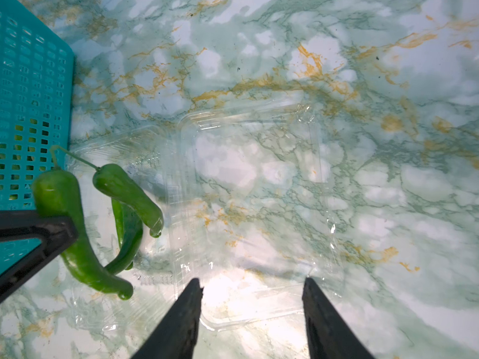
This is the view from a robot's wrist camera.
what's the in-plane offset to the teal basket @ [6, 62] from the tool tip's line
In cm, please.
Centering the claw on the teal basket means moving it 25.7cm left and 8.8cm up.
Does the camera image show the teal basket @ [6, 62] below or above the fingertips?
In the camera image, the teal basket @ [6, 62] is above the fingertips.
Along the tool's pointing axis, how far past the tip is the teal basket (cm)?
Along the tool axis, the teal basket sits beyond the tool tip by 18.1cm.
